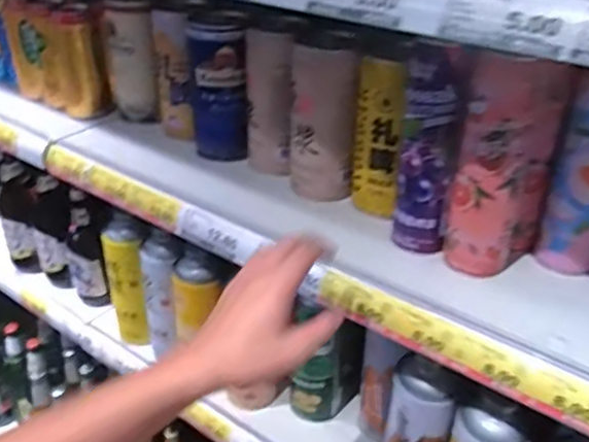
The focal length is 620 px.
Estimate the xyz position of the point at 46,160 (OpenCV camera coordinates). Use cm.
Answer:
(-38.9, -9.5, 96.6)

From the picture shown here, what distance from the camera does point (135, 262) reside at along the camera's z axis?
1.017m

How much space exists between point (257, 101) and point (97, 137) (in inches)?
11.79

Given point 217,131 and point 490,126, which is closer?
point 490,126

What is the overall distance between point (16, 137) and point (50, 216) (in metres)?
0.206

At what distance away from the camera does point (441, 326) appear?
1.956 feet

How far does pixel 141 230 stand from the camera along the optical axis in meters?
0.995

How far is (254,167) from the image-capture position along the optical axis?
88.5 centimetres

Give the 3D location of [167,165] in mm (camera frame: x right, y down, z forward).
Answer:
(-184, -80, 893)

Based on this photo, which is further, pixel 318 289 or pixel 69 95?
pixel 69 95

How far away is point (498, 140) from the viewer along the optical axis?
22.74 inches

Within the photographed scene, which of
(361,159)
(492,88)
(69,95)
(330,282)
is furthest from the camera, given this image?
(69,95)

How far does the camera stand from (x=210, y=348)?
0.458m

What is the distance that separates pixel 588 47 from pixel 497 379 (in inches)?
11.94

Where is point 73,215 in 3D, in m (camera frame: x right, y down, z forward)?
(-0.399, -0.009, 1.111)

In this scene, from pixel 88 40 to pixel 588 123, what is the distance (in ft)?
2.484

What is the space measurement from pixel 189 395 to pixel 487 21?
34.7 cm

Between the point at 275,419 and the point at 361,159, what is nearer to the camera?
the point at 361,159

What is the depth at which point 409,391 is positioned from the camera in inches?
28.46

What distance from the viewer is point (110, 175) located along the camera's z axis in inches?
34.49

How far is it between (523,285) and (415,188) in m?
0.153

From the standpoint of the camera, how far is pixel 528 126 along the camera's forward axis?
56.8 centimetres

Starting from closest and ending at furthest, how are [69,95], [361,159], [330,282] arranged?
[330,282] → [361,159] → [69,95]
